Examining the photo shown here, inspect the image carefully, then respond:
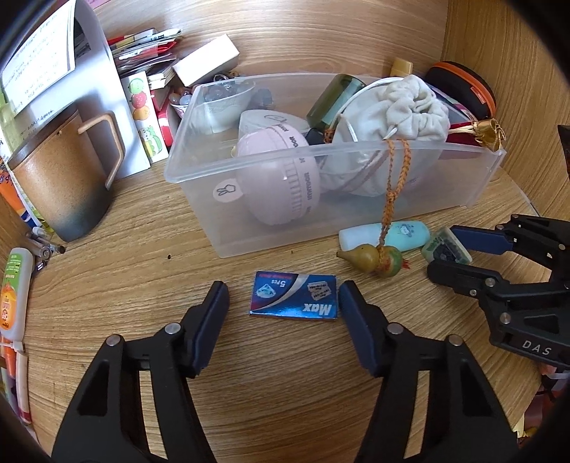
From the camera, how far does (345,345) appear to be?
104 mm

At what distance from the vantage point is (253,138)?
4.39 inches

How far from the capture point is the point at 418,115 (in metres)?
0.092

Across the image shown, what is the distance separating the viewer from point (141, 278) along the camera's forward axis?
0.127 meters

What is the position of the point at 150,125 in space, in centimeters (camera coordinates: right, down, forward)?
(-14.1, -10.9, 17.8)

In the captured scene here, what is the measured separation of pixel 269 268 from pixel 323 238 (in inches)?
1.70

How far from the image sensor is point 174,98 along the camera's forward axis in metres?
0.192

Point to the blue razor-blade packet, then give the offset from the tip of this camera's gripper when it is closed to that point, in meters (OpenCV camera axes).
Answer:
(294, 298), offset (0.005, 0.002, -0.015)

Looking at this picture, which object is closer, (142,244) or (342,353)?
(342,353)

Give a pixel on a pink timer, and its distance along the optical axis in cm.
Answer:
(276, 178), 9.3 cm

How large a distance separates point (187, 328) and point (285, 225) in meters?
0.076

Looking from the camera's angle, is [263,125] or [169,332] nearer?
[169,332]

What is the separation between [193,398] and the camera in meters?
0.083

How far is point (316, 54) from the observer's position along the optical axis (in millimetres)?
257

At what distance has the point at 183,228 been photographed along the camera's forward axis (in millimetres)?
154

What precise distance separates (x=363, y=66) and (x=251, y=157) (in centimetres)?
36.1

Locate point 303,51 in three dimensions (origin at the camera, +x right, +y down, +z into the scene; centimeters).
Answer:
(2.8, -27.2, 24.9)

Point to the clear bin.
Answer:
(321, 228)

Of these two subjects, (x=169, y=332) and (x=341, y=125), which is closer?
(x=169, y=332)

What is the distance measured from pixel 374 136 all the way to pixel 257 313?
4.72 inches
